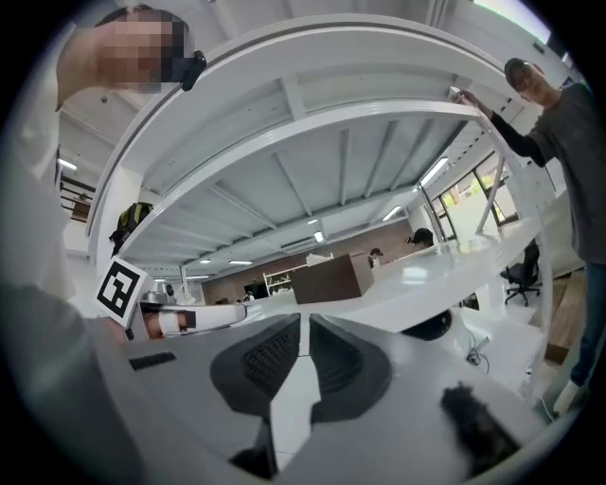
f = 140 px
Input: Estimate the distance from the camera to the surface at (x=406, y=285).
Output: 234 millimetres
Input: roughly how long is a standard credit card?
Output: About 8.6 cm along its long side.
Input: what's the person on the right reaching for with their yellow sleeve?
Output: The sleeve is black, not yellow; they're touching the white frame
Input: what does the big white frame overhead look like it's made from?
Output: It looks like painted metal.
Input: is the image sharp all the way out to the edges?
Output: No, edges are blurry and dark
